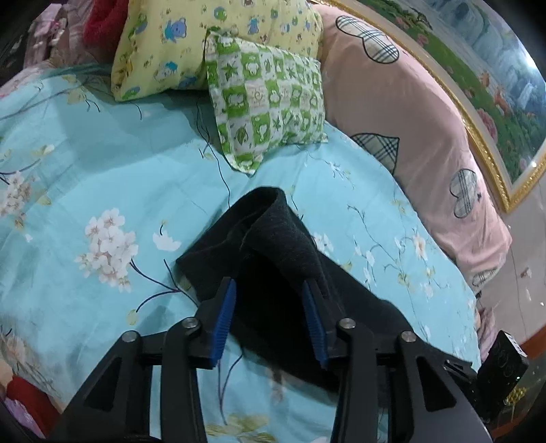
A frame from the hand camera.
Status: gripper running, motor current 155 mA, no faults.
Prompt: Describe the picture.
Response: A black gripper with two fingers reaches toward a crumpled dark cloth on a light blue floral bedspread, with several pillows and a gold-framed picture behind it.

Prompt: Point <419, 305> and point <159, 187>: which one is nearer to the camera? Return JSON.
Response: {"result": "point <159, 187>"}

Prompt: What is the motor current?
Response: The motor current is 155 mA.

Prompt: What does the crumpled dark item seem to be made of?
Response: It seems to be made of soft fabric.

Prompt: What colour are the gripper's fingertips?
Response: Blue

Prompt: which is nearer, point <312, 375> or the green checked pillow near <266, 99>
Return JSON.
Response: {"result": "point <312, 375>"}

